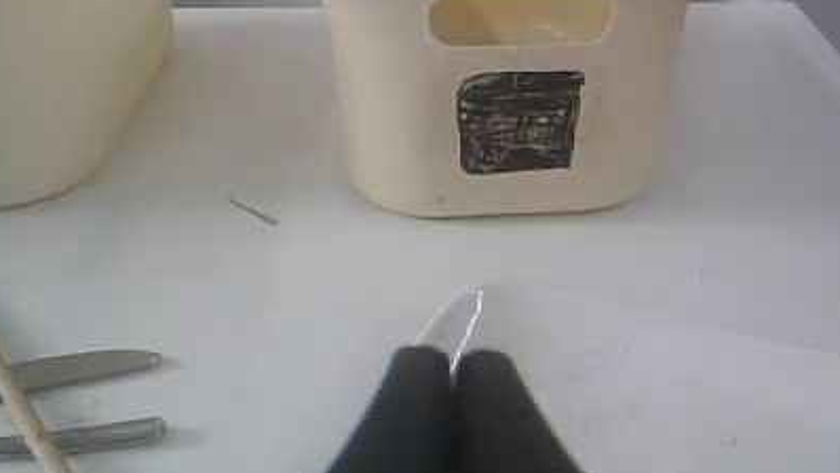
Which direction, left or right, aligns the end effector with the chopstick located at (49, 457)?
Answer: Left.
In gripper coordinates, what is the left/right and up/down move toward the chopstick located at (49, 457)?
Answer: Left by 12.5 cm; down by 14.1 cm.
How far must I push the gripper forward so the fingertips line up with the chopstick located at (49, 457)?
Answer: 18.2 cm.
